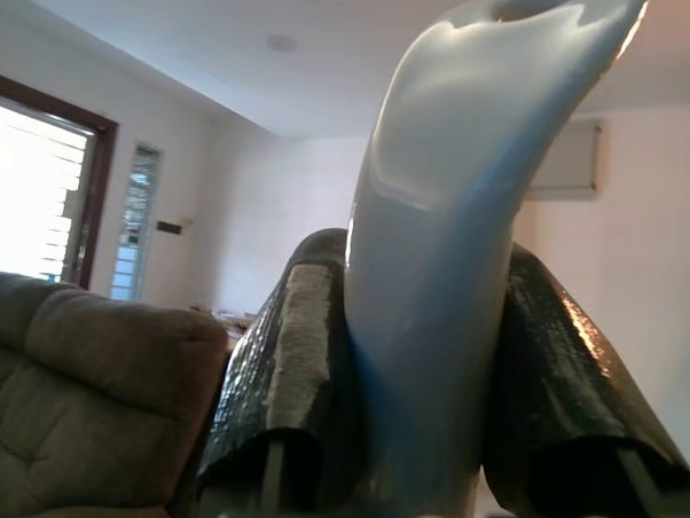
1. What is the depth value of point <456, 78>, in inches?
2.4 in, roughly.
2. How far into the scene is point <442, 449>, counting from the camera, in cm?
It's 6.2 cm away.
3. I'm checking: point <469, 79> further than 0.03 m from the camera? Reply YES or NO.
YES
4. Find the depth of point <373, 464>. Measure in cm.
6.4 cm.
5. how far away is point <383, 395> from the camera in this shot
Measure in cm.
Approximately 6.1 cm.
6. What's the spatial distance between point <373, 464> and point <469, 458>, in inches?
0.5 in
